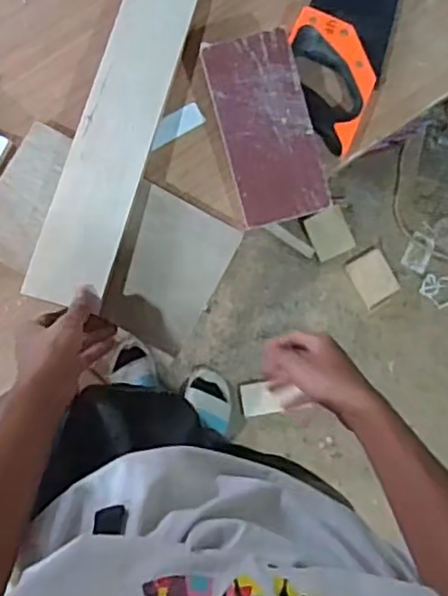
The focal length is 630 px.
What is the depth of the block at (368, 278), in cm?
145.9
